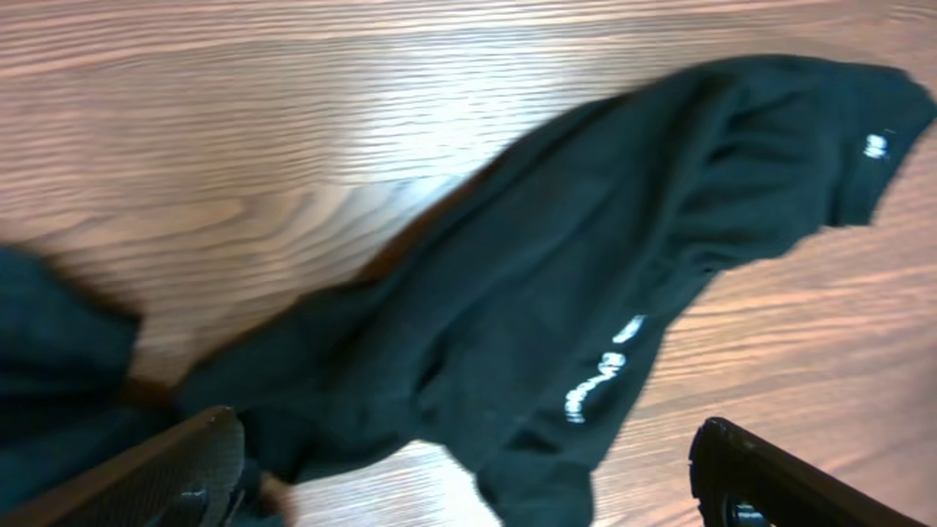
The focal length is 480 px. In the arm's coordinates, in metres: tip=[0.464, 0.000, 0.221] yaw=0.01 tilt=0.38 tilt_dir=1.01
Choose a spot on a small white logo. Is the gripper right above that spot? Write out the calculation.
Small white logo: pixel (876, 145)
Going straight down, the gripper lands at: (398, 271)
Offset right in the image ~ 0.371 m
Offset up in the image ~ 0.091 m
Image right, in the arm's axes = (cos(yaw), sin(yaw)) = (cos(0.01), sin(0.01)) = (1.000, 0.010)
Image up, in the arm's axes = (-sin(yaw), cos(yaw)) = (-0.010, 1.000)
Move = offset right * image right + offset up * image up = 0.371 * (1.000, 0.010) + 0.091 * (-0.010, 1.000) = (0.370, 0.095) m
New position = tip + move = (0.464, 0.000) + (0.370, 0.095) = (0.834, 0.095) m
Length of the move = sqrt(0.370**2 + 0.095**2) = 0.382 m
Lined up (within 0.02 m)? 0.382 >= 0.02, so no
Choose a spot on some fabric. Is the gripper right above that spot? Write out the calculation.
Fabric: pixel (479, 353)
Going straight down, the gripper lands at: (398, 271)
Offset right in the image ~ 0.044 m
Offset up in the image ~ -0.042 m
Image right, in the arm's axes = (cos(yaw), sin(yaw)) = (cos(0.01), sin(0.01)) = (1.000, 0.010)
Image up, in the arm's axes = (-sin(yaw), cos(yaw)) = (-0.010, 1.000)
Move = offset right * image right + offset up * image up = 0.044 * (1.000, 0.010) + (-0.042) * (-0.010, 1.000) = (0.044, -0.042) m
New position = tip + move = (0.464, 0.000) + (0.044, -0.042) = (0.508, -0.042) m
Length of the move = sqrt(0.044**2 + (-0.042)**2) = 0.061 m
Lined up (within 0.02 m)? 0.061 >= 0.02, so no
